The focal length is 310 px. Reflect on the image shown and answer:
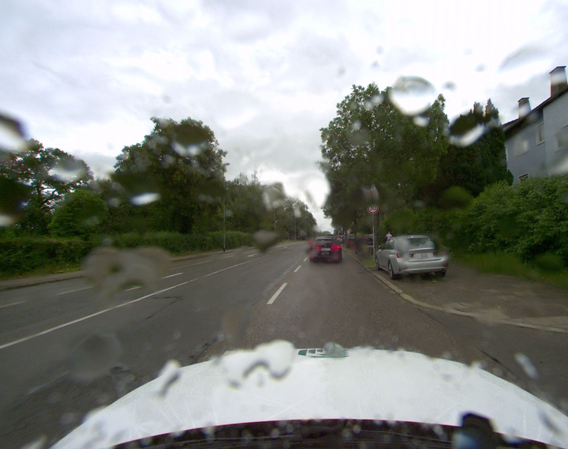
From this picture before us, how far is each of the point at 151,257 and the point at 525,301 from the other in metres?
24.2

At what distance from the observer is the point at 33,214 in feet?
141

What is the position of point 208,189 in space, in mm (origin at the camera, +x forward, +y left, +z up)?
(32199, 7380, 3445)

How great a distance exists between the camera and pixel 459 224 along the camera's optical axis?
13.0m

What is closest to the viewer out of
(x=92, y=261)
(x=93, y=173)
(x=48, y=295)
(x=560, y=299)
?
(x=560, y=299)

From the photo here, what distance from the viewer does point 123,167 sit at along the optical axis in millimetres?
32344

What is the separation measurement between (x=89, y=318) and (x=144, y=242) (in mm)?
19499

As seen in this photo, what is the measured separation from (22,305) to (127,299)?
8.46 feet

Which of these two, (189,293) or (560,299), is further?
(189,293)

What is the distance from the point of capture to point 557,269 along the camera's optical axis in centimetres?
779

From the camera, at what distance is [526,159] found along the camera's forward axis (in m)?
19.3

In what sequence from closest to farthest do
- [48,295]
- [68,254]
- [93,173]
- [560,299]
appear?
1. [560,299]
2. [48,295]
3. [68,254]
4. [93,173]

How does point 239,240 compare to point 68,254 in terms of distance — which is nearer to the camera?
point 68,254

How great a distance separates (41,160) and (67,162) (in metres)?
3.16

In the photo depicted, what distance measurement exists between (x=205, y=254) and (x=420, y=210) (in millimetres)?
20405

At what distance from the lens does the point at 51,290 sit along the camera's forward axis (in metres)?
11.0

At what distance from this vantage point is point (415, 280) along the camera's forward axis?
9.25 m

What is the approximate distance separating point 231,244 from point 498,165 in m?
33.7

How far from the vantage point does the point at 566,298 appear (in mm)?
5883

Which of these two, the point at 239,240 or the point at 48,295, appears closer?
the point at 48,295

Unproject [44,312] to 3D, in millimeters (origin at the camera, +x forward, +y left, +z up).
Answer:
(7131, 5008, -1850)

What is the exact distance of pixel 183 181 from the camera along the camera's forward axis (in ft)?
101

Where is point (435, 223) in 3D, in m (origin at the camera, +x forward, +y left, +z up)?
(18.35, -9.59, 0.06)
